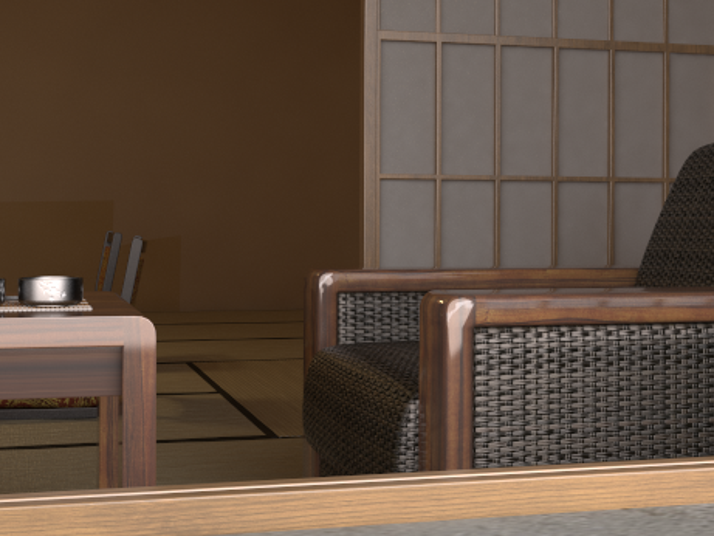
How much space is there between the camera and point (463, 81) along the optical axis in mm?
3131

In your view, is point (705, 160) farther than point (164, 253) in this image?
No

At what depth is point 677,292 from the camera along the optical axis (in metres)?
1.76

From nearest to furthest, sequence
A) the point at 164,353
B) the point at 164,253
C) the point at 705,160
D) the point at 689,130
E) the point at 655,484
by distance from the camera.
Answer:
the point at 655,484
the point at 705,160
the point at 689,130
the point at 164,353
the point at 164,253

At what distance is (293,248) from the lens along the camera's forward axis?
29.1ft

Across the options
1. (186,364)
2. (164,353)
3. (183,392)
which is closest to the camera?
(183,392)

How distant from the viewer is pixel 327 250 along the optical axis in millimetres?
8919

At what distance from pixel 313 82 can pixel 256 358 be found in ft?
10.9

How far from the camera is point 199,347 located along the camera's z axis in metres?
6.41

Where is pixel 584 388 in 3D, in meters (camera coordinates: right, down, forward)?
(0.29, 0.15, 1.73)

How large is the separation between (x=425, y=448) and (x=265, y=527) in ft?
2.20

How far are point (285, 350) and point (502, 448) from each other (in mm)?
4578

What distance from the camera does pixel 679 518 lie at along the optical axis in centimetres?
115

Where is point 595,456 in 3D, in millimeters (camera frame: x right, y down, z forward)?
(302, 238, 1733)

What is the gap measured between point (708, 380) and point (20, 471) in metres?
2.09

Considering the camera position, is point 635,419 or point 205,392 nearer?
point 635,419

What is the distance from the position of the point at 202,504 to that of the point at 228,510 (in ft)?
0.07

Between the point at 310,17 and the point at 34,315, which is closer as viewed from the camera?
the point at 34,315

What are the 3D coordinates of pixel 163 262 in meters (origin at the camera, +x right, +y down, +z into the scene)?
(-1.20, -0.04, 8.67)

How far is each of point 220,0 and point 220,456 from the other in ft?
18.3

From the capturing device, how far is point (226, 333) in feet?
23.4

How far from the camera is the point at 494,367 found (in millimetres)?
1696

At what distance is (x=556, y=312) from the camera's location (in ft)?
5.62
